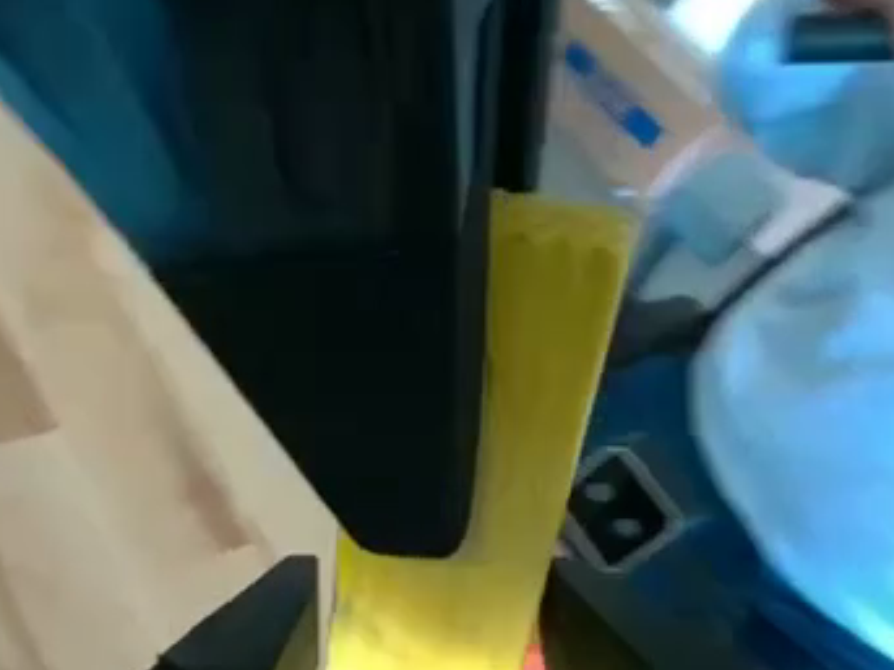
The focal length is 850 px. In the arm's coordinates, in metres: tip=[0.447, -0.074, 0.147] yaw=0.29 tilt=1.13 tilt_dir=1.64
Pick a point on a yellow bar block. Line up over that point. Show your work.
Yellow bar block: pixel (436, 616)
Where the gripper would land: (441, 600)
Gap right in the picture ≈ -0.005 m
Gap up in the picture ≈ -0.008 m
Picture right, in the arm's axes = (cos(yaw), sin(yaw)) = (cos(0.29), sin(0.29)) = (0.958, 0.286)
Picture up, in the arm's axes = (-sin(yaw), cos(yaw)) = (-0.286, 0.958)
Move = gap right × picture right + gap up × picture up = -0.005 × (0.958, 0.286) + (-0.008) × (-0.286, 0.958) = (-0.003, -0.009) m
Target = tip + move = (0.447, -0.074) + (-0.003, -0.009) = (0.444, -0.083) m
Length of the move = √((-0.003)² + (-0.009)²) = 0.009 m
Lined up already (within 0.02 m)? 0.009 < 0.02, so yes
